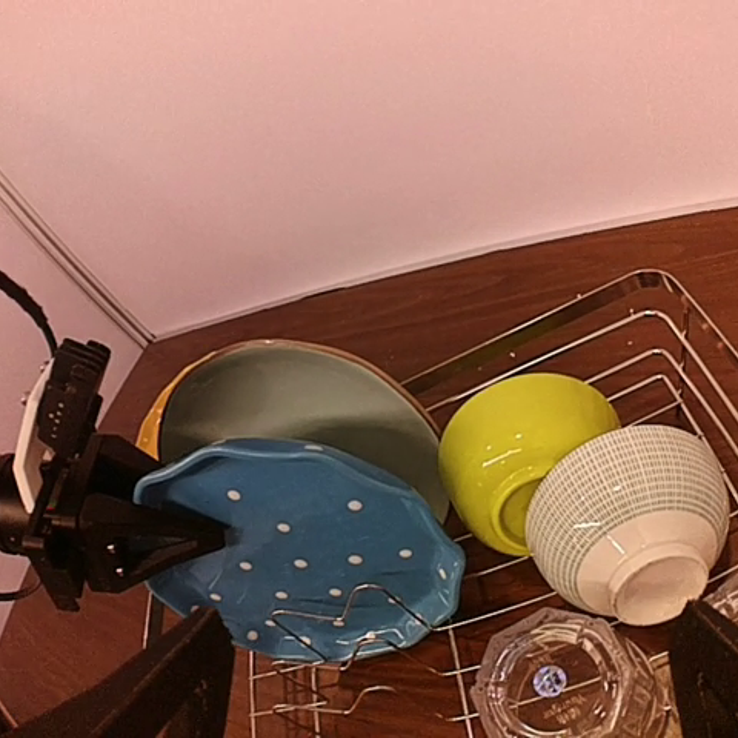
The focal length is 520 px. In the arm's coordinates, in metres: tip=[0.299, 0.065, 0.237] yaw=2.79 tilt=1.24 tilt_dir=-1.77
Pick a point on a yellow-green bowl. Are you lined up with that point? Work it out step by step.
Yellow-green bowl: at (514, 431)
Going straight down, the gripper lands at: (579, 706)
Error right in the image: about -0.014 m
Error up in the image: about 0.139 m
Image right, in the arm's axes = (cos(yaw), sin(yaw)) = (cos(2.79), sin(2.79)) = (-0.939, 0.344)
Image up, in the arm's axes = (-sin(yaw), cos(yaw)) = (-0.344, -0.939)
Move = error right * image right + error up * image up = -0.014 * (-0.939, 0.344) + 0.139 * (-0.344, -0.939) = (-0.035, -0.135) m
Target = tip + move = (0.299, 0.065) + (-0.035, -0.135) = (0.264, -0.070) m
Distance to move = sqrt((-0.035)^2 + (-0.135)^2) = 0.139 m
Lined up (within 0.02 m)? 0.139 >= 0.02, so no
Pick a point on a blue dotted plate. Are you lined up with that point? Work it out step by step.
Blue dotted plate: at (322, 523)
Going straight down, the gripper lands at: (579, 706)
Error right in the image: about -0.116 m
Error up in the image: about 0.101 m
Image right, in the arm's axes = (cos(yaw), sin(yaw)) = (cos(2.79), sin(2.79)) = (-0.939, 0.344)
Image up, in the arm's axes = (-sin(yaw), cos(yaw)) = (-0.344, -0.939)
Move = error right * image right + error up * image up = -0.116 * (-0.939, 0.344) + 0.101 * (-0.344, -0.939) = (0.074, -0.135) m
Target = tip + move = (0.299, 0.065) + (0.074, -0.135) = (0.373, -0.070) m
Distance to move = sqrt(0.074^2 + (-0.135)^2) = 0.154 m
Lined up (within 0.02 m)? 0.154 >= 0.02, so no
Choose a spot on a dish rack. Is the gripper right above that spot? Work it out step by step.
Dish rack: at (632, 337)
Going straight down, the gripper lands at: (579, 706)
Error right in the image: about 0.069 m
Error up in the image: about 0.284 m
Image right, in the arm's axes = (cos(yaw), sin(yaw)) = (cos(2.79), sin(2.79)) = (-0.939, 0.344)
Image up, in the arm's axes = (-sin(yaw), cos(yaw)) = (-0.344, -0.939)
Move = error right * image right + error up * image up = 0.069 * (-0.939, 0.344) + 0.284 * (-0.344, -0.939) = (-0.162, -0.243) m
Target = tip + move = (0.299, 0.065) + (-0.162, -0.243) = (0.137, -0.178) m
Distance to move = sqrt((-0.162)^2 + (-0.243)^2) = 0.292 m
Lined up (within 0.02 m)? 0.292 >= 0.02, so no
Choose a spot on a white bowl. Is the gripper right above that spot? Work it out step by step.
White bowl: at (626, 523)
Going straight down, the gripper lands at: (579, 706)
Error right in the image: about 0.031 m
Error up in the image: about 0.076 m
Image right, in the arm's axes = (cos(yaw), sin(yaw)) = (cos(2.79), sin(2.79)) = (-0.939, 0.344)
Image up, in the arm's axes = (-sin(yaw), cos(yaw)) = (-0.344, -0.939)
Move = error right * image right + error up * image up = 0.031 * (-0.939, 0.344) + 0.076 * (-0.344, -0.939) = (-0.055, -0.061) m
Target = tip + move = (0.299, 0.065) + (-0.055, -0.061) = (0.244, 0.004) m
Distance to move = sqrt((-0.055)^2 + (-0.061)^2) = 0.082 m
Lined up (within 0.02 m)? 0.082 >= 0.02, so no
